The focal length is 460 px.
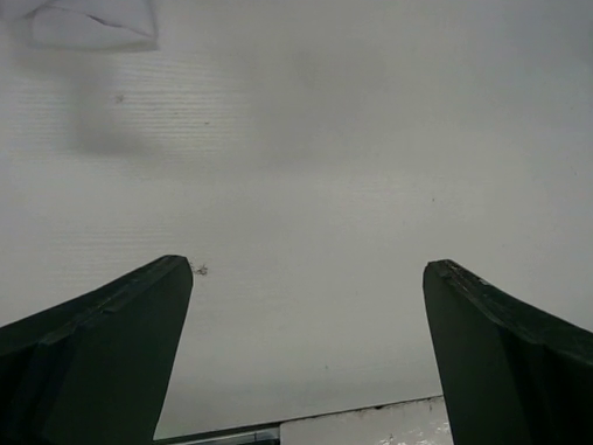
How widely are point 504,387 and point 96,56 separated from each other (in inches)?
16.09

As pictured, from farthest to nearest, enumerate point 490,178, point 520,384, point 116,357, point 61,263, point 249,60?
point 490,178 > point 249,60 > point 61,263 > point 116,357 > point 520,384

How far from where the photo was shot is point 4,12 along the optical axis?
34.0 centimetres

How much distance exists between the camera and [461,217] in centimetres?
45.4

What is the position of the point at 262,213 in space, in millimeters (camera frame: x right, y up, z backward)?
(-30, 9, -414)

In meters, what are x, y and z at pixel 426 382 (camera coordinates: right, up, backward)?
(0.127, -0.156, -0.439)

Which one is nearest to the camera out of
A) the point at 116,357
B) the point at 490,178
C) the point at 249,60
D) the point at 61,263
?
the point at 116,357

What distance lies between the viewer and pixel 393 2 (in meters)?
0.45

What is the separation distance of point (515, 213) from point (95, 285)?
16.10 inches

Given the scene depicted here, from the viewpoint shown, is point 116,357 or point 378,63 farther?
point 378,63

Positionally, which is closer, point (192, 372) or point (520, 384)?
point (520, 384)

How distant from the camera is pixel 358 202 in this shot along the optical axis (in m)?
0.43

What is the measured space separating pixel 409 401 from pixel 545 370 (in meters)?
0.40

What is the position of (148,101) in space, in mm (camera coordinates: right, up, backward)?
(-127, 105, -398)

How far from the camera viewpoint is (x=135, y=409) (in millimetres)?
112

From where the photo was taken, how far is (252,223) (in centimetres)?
41.2

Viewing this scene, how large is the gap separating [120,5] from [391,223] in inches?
11.94

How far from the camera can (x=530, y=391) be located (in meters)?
0.07

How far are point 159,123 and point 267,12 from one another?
14.5 cm

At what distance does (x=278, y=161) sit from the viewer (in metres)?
0.42

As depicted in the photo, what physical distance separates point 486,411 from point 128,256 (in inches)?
13.65

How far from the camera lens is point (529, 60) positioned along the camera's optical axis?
1.568 feet

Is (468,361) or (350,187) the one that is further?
(350,187)
